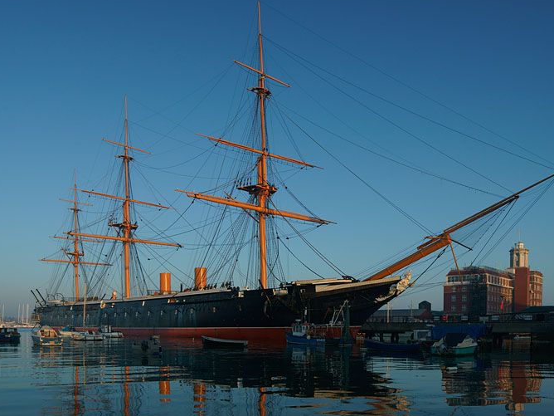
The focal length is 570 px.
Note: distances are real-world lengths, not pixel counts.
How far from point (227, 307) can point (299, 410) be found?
41.9 m

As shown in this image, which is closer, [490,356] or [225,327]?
[490,356]

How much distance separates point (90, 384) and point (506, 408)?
15.0m

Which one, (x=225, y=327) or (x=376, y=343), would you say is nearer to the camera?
(x=376, y=343)

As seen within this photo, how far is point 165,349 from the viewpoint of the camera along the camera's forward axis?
48.2m

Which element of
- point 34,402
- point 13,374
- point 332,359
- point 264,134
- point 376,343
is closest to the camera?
point 34,402

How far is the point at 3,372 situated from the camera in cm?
2905

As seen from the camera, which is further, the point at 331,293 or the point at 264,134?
the point at 264,134

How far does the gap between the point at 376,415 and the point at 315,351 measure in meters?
28.2

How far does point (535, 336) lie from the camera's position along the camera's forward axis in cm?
4944

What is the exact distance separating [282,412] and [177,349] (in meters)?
33.6

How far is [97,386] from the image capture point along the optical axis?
21.5 m

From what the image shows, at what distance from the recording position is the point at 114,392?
65.0 ft

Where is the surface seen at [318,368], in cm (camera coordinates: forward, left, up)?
(2979, -212, -835)

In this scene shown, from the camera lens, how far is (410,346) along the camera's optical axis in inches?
1683

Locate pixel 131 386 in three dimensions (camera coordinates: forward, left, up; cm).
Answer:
(2155, 558, -684)

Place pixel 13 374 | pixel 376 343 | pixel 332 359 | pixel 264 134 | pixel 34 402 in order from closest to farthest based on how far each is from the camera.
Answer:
pixel 34 402 < pixel 13 374 < pixel 332 359 < pixel 376 343 < pixel 264 134

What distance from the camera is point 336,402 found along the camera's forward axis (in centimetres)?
1807

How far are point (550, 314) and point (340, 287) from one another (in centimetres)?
2858

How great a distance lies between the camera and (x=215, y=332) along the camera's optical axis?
5941cm

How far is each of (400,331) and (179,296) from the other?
2532cm

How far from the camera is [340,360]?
116ft

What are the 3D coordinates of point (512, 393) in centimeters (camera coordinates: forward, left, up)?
(2054, -828, -656)
